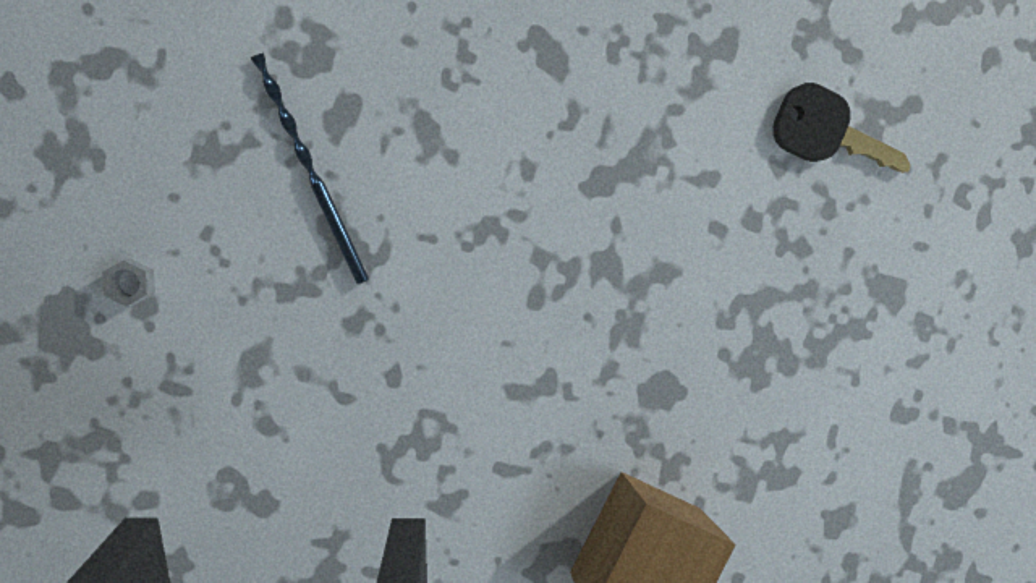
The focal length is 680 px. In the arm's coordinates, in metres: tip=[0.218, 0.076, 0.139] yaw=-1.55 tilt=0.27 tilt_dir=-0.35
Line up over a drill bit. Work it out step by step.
Drill bit: at (313, 177)
Spot straight below the gripper: (337, 447)
Gap right in the picture ~ -0.005 m
Gap up in the picture ~ 0.068 m
Picture right, in the arm's axes = (cos(yaw), sin(yaw)) = (cos(-1.55), sin(-1.55)) = (0.021, -1.000)
Picture up, in the arm's axes = (-sin(yaw), cos(yaw)) = (1.000, 0.021)
Move = gap right * picture right + gap up * picture up = -0.005 * (0.021, -1.000) + 0.068 * (1.000, 0.021) = (0.068, 0.006) m
Goal = tip + move = (0.218, 0.076) + (0.068, 0.006) = (0.286, 0.082) m
Length of the move = sqrt(0.068**2 + 0.006**2) = 0.068 m
Lined up already (within 0.02 m)? 0.068 >= 0.02, so no
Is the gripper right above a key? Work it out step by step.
Key: at (827, 128)
Spot straight below the gripper: (337, 447)
Gap right in the picture ~ 0.128 m
Gap up in the picture ~ 0.084 m
Picture right, in the arm's axes = (cos(yaw), sin(yaw)) = (cos(-1.55), sin(-1.55)) = (0.021, -1.000)
Picture up, in the arm's axes = (-sin(yaw), cos(yaw)) = (1.000, 0.021)
Move = gap right * picture right + gap up * picture up = 0.128 * (0.021, -1.000) + 0.084 * (1.000, 0.021) = (0.087, -0.126) m
Goal = tip + move = (0.218, 0.076) + (0.087, -0.126) = (0.305, -0.050) m
Length of the move = sqrt(0.087**2 + (-0.126)**2) = 0.153 m
Lined up (within 0.02 m)? 0.153 >= 0.02, so no
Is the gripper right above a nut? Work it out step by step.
Nut: at (115, 289)
Spot straight below the gripper: (337, 447)
Gap right in the picture ~ -0.051 m
Gap up in the picture ~ 0.041 m
Picture right, in the arm's axes = (cos(yaw), sin(yaw)) = (cos(-1.55), sin(-1.55)) = (0.021, -1.000)
Picture up, in the arm's axes = (-sin(yaw), cos(yaw)) = (1.000, 0.021)
Move = gap right * picture right + gap up * picture up = -0.051 * (0.021, -1.000) + 0.041 * (1.000, 0.021) = (0.040, 0.052) m
Goal = tip + move = (0.218, 0.076) + (0.040, 0.052) = (0.258, 0.128) m
Length of the move = sqrt(0.040**2 + 0.052**2) = 0.066 m
Lined up (within 0.02 m)? 0.066 >= 0.02, so no
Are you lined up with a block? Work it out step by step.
Block: at (651, 540)
Spot straight below the gripper: (337, 447)
Gap right in the picture ~ 0.077 m
Gap up in the picture ~ -0.018 m
Picture right, in the arm's axes = (cos(yaw), sin(yaw)) = (cos(-1.55), sin(-1.55)) = (0.021, -1.000)
Picture up, in the arm's axes = (-sin(yaw), cos(yaw)) = (1.000, 0.021)
Move = gap right * picture right + gap up * picture up = 0.077 * (0.021, -1.000) + (-0.018) * (1.000, 0.021) = (-0.016, -0.077) m
Goal = tip + move = (0.218, 0.076) + (-0.016, -0.077) = (0.202, -0.001) m
Length of the move = sqrt((-0.016)**2 + (-0.077)**2) = 0.079 m
Lined up (within 0.02 m)? 0.079 >= 0.02, so no
